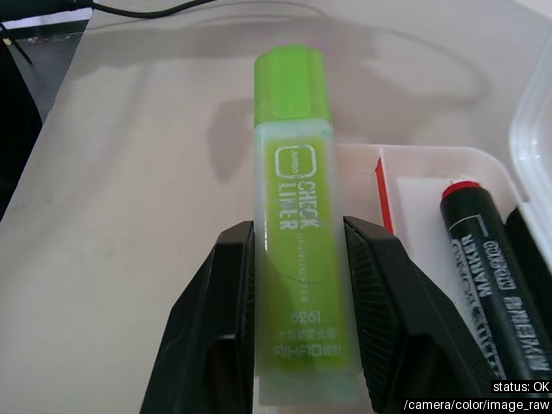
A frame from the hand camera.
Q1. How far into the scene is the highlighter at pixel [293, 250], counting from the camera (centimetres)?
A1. 8.5cm.

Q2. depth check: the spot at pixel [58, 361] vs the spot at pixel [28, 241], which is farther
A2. The spot at pixel [28, 241].

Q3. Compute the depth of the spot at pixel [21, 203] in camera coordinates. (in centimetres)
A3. 17.4cm.

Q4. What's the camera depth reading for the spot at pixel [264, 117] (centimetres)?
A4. 10.7cm.

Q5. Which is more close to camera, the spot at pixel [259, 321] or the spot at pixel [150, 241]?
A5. The spot at pixel [259, 321].

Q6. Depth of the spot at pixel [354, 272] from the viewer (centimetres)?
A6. 8.2cm.

